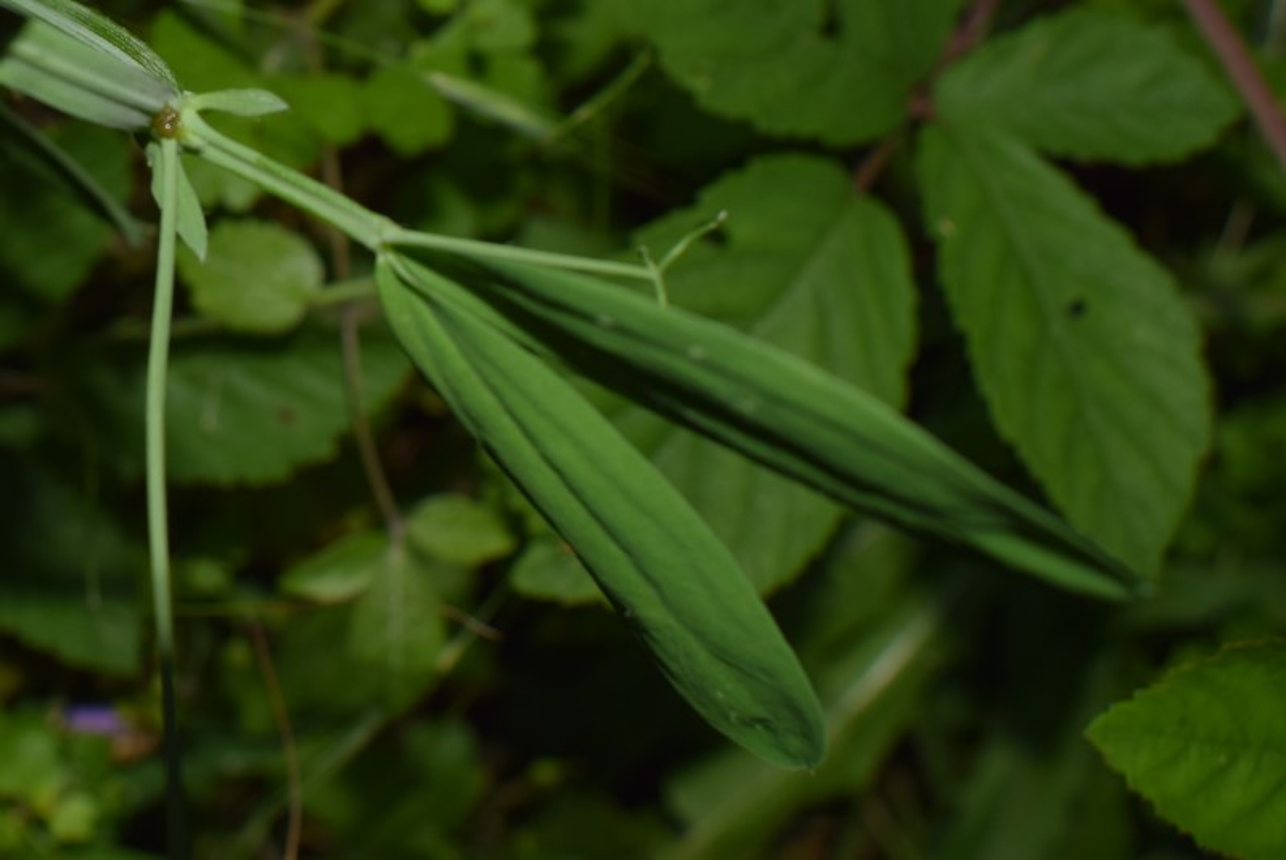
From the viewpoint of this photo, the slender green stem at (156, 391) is 19.6cm away.
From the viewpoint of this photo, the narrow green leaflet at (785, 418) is 18.2cm away.
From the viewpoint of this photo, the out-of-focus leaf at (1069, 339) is 30.2cm away.
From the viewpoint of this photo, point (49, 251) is 31.8cm away.
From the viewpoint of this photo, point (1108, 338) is 30.4cm away.
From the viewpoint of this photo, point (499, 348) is 19.6cm away.
